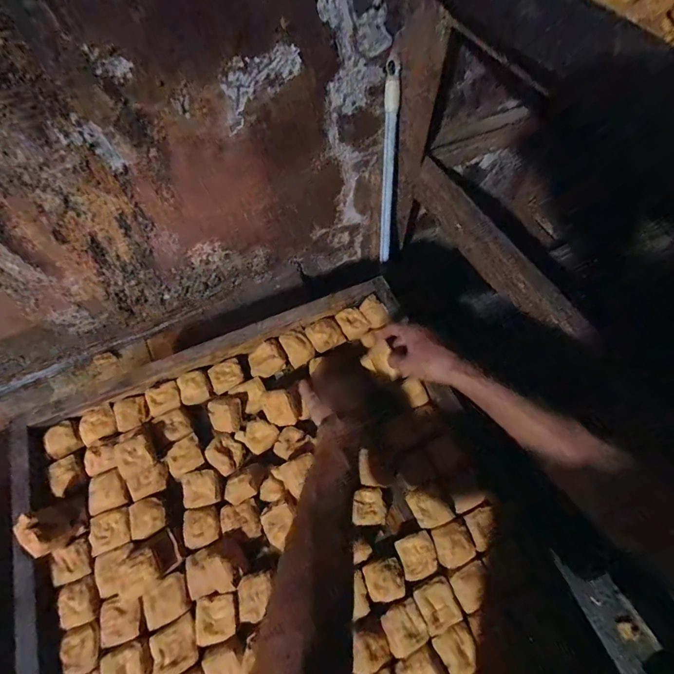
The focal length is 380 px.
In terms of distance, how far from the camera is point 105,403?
1.889 ft

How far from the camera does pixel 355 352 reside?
61.4 centimetres

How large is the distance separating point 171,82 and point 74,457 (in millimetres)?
551

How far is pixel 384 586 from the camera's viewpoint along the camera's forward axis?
459 millimetres

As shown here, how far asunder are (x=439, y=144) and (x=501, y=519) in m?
0.79

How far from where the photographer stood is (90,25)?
46.8 cm

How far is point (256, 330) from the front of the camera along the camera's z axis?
620 mm

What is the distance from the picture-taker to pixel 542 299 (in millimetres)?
650

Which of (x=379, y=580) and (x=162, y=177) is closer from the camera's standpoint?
(x=379, y=580)

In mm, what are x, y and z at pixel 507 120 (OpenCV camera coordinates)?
(394, -500, 884)

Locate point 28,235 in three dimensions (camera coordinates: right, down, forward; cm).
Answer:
(-50.8, -16.6, 62.9)

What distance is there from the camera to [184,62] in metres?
0.54

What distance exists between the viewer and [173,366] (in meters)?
0.59

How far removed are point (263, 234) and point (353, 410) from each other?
1.596ft

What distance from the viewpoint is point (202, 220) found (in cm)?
76.2

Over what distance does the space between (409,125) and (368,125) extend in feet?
0.26

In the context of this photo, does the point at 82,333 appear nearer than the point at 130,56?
No

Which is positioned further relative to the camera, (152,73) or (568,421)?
(152,73)

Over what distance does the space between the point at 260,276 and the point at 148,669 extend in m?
0.75

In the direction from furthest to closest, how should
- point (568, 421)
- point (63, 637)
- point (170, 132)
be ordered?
point (170, 132) → point (63, 637) → point (568, 421)

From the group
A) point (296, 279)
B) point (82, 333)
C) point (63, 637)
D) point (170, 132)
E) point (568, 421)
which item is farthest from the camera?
point (296, 279)

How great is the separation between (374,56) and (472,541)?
768 millimetres

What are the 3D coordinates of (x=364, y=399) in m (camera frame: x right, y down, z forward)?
(0.041, 0.095, 0.580)
